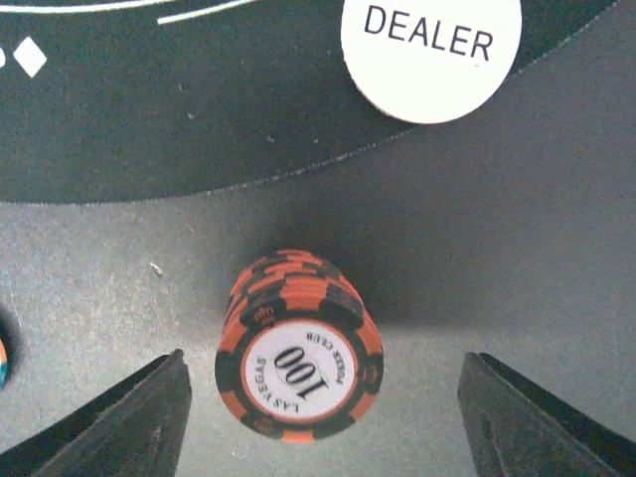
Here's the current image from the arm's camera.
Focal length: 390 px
Tell me how far into the scene the spot at pixel (355, 212) sits, measured from the camera.
about 117 mm

How far off is the DEALER button at pixel (429, 50) from whoever took this picture?
about 102 mm

depth from camera for the spot at pixel (181, 347)
about 125 mm

What's the range from the camera to the spot at pixel (397, 453)?
about 138 mm

How far does the spot at pixel (291, 269) lie from the point of view of this shot?
about 102 mm

